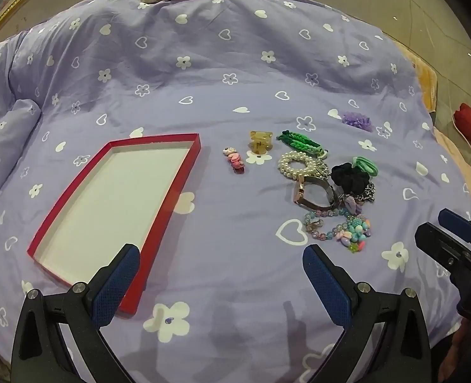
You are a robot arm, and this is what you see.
[INFO] camera-to-point <268, 262> distance: 0.185 m
[INFO] depth reading for the empty red tray at <167, 204>: 0.219 m
[INFO] depth reading for point <250, 243>: 0.202 m
[INFO] point <270, 286> distance from lens: 0.164 m
